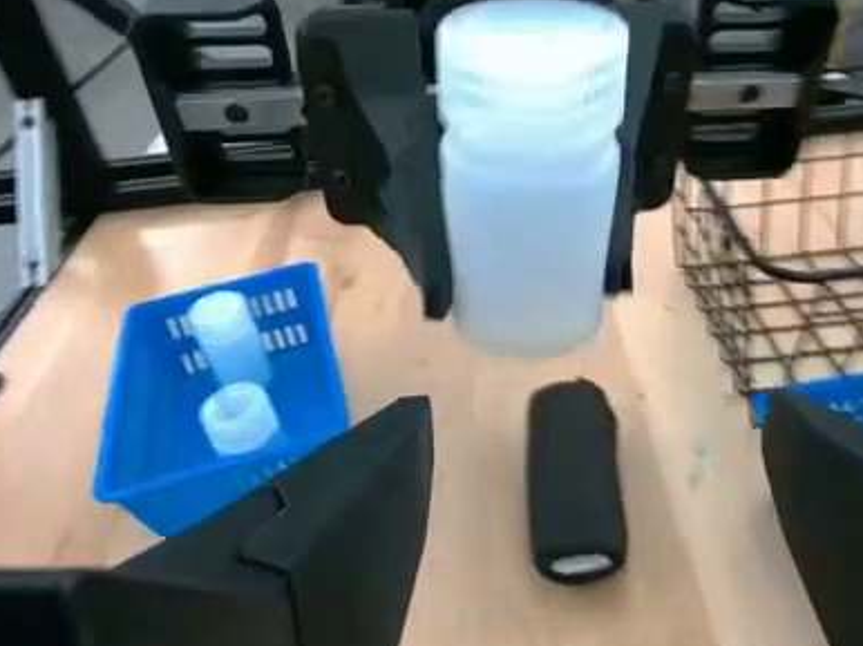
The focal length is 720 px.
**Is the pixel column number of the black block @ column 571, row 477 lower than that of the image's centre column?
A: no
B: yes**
A

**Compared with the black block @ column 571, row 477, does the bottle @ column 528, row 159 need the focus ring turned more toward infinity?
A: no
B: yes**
A

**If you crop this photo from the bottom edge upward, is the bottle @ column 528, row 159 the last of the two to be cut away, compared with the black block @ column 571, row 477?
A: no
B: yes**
B

